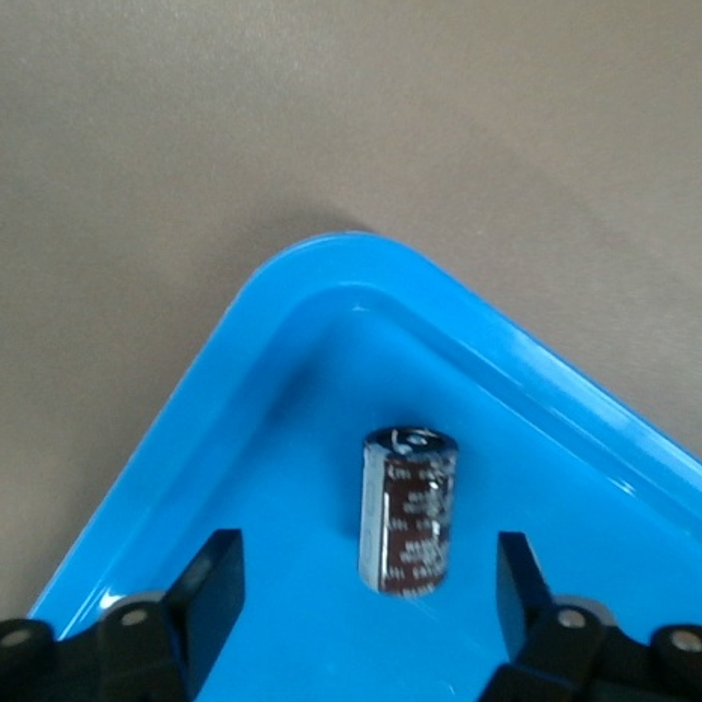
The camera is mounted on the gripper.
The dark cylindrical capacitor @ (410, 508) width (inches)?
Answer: 1.1 in
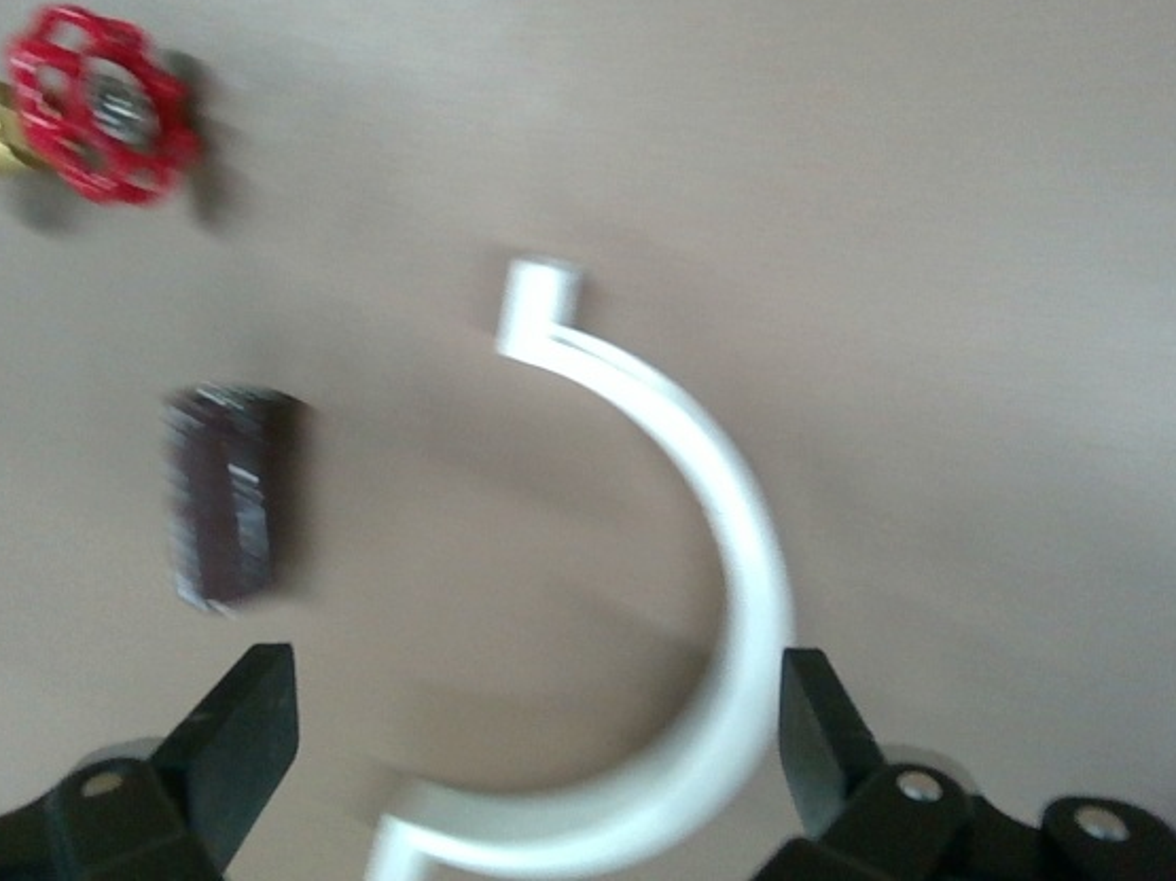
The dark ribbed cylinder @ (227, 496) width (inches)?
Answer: 1.4 in
